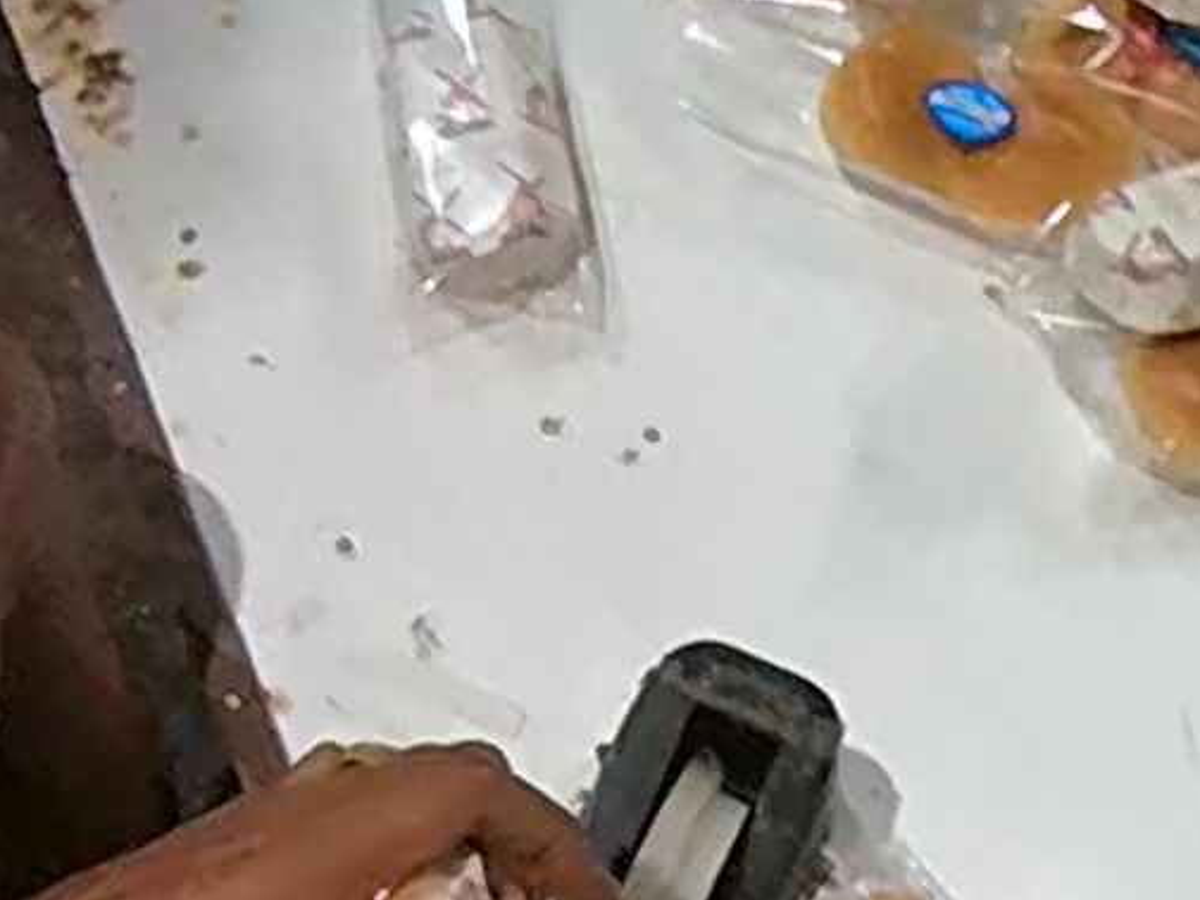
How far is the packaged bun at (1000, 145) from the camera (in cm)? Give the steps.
Opposite edges: (844, 55), (1126, 182)
Real size ≈ 13.7 cm
Size in the image = √((1126 − 844)² + (182 − 55)²) = 309 px
Focal length ≈ 1650 px
Depth = focal length × real size ÷ size in the image = 1650 × 13.7 ÷ 309 = 73.2 cm
